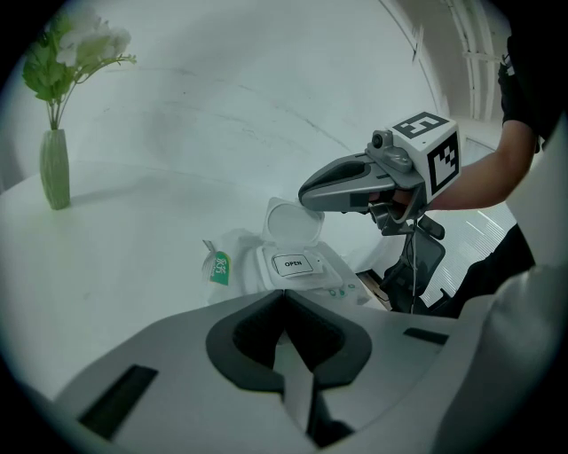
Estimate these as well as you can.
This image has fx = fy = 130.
At which pixel can you see a white sticker, and how far away, in mm?
Answer: (294,263), 141 mm
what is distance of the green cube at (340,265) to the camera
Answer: Can't see any green cube
From where this photo was taken, how far away is the green tag?
Answer: 108 mm
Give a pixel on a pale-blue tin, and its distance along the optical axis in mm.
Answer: Not visible
Depth of point (396,204) from the viewer?
Answer: 147 mm
